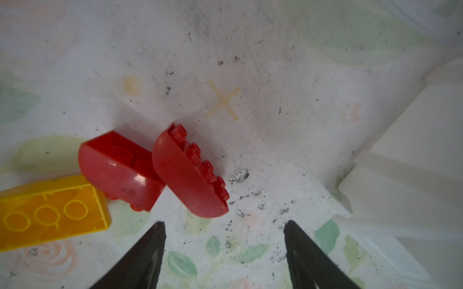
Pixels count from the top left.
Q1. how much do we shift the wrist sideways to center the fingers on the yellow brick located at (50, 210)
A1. 10.8 cm to the left

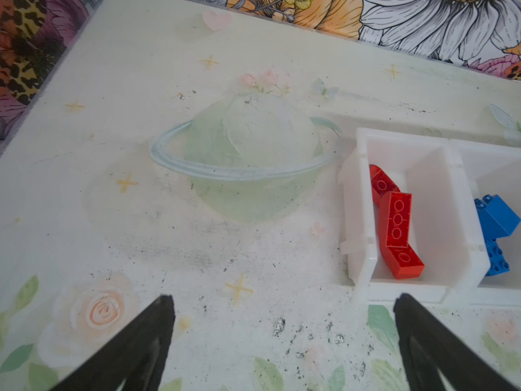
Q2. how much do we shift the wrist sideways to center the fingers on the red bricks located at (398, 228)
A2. 14.0 cm to the right

